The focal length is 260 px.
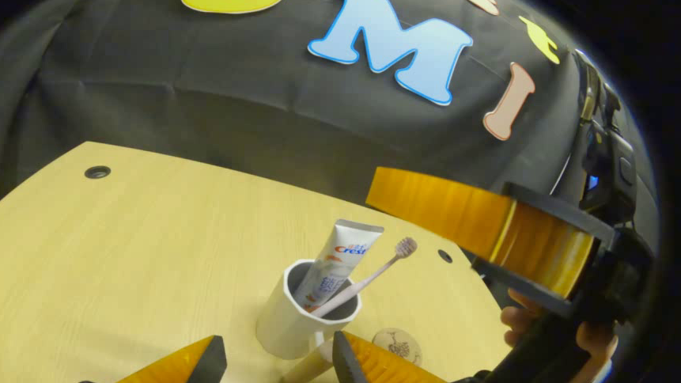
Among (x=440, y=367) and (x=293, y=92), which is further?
(x=293, y=92)

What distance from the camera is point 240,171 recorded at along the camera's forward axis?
62.2 cm

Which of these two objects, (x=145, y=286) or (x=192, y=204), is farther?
(x=192, y=204)

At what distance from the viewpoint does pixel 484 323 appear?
0.48 metres

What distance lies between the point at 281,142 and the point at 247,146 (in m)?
0.08

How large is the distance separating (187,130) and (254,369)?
60.4 cm

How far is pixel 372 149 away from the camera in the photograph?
26.66 inches

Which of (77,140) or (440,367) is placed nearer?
(440,367)

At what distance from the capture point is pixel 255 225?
441 millimetres

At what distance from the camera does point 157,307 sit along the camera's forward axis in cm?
20.4

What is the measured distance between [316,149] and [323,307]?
496 millimetres

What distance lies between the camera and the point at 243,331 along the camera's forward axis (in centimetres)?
23.8

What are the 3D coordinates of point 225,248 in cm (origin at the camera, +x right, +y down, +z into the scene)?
(-17.6, 9.6, 35.0)

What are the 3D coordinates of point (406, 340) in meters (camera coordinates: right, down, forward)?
(0.123, 0.262, 0.337)

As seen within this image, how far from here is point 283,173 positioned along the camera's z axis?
652 millimetres

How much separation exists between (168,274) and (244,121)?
448mm

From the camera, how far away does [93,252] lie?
0.21 m

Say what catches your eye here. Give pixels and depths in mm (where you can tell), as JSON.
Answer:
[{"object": "desk", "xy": [108, 274], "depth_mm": 200}, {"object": "coaster", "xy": [397, 343], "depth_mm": 322}, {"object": "toothbrush", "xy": [365, 280]}, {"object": "toothpaste", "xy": [339, 256]}, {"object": "white cup", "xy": [298, 317], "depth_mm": 191}]
